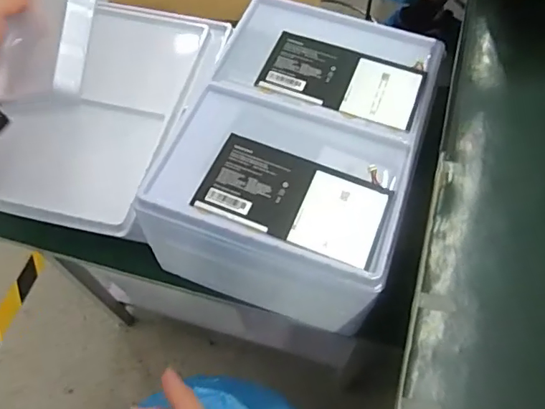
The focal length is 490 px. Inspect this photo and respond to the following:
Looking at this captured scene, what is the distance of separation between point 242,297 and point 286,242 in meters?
0.139

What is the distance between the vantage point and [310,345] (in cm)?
91.3

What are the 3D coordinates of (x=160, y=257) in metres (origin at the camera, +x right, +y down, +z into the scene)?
(-0.126, 0.059, 0.551)

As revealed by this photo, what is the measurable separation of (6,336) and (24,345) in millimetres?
50

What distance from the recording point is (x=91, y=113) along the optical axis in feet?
1.993

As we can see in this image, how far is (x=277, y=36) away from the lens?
0.582m

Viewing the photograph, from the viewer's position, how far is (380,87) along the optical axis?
0.541 m

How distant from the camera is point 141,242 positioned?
2.017 ft

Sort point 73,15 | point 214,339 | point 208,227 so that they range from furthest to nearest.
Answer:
point 214,339, point 208,227, point 73,15

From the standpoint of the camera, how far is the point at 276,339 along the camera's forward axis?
939 mm

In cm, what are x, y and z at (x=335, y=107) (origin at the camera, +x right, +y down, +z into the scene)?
(6.8, -10.3, 52.6)

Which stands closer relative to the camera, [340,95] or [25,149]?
[340,95]

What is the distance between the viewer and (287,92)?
53.7 cm

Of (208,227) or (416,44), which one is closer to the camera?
(208,227)

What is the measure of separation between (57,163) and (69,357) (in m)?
0.605

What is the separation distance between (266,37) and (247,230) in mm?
260

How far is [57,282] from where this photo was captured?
1126 mm

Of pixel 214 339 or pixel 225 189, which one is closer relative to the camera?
pixel 225 189

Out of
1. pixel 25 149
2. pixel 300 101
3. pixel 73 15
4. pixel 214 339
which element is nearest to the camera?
pixel 73 15

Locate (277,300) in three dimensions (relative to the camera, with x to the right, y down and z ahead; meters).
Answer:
(0.006, 0.102, 0.522)

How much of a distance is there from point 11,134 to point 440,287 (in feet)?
1.699

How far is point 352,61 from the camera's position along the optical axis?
56.3 centimetres

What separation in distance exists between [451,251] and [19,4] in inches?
16.98
